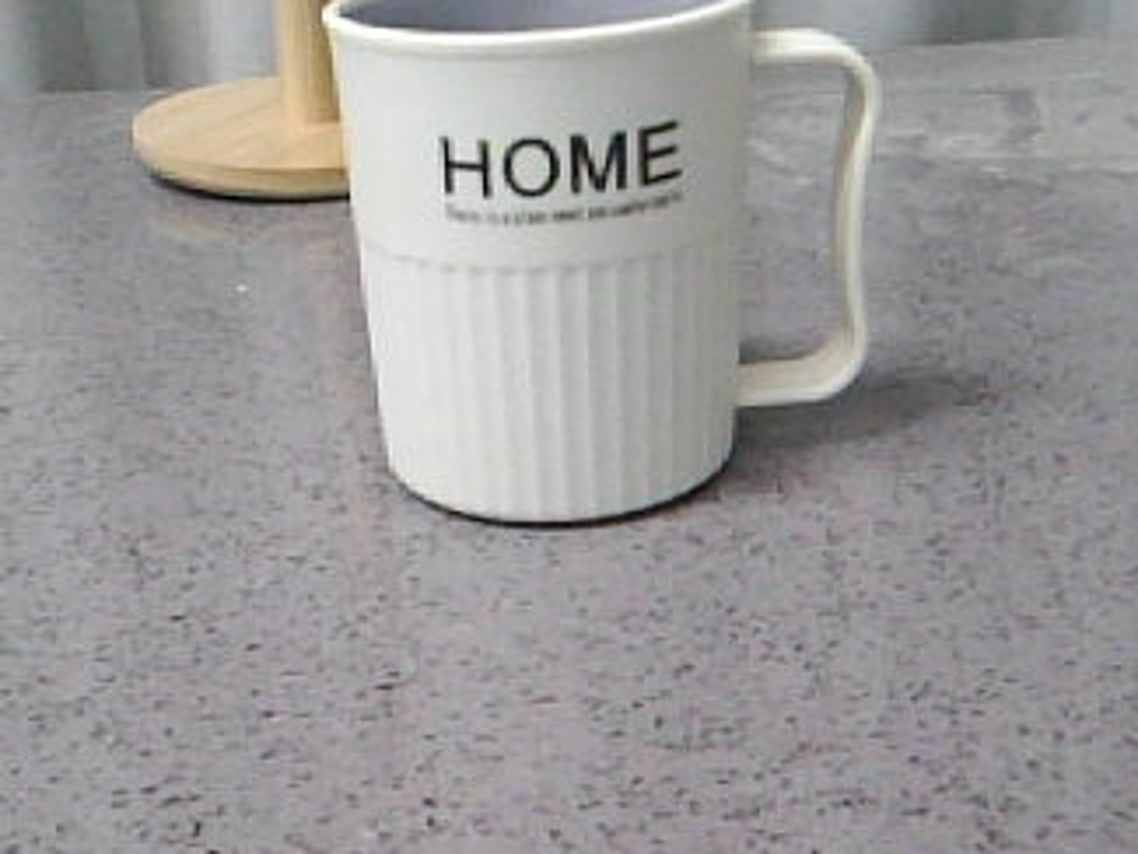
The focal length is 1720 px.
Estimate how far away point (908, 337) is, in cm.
43.6
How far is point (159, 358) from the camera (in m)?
0.449
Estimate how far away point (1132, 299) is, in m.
0.450
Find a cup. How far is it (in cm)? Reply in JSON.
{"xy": [544, 113], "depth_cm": 30.7}
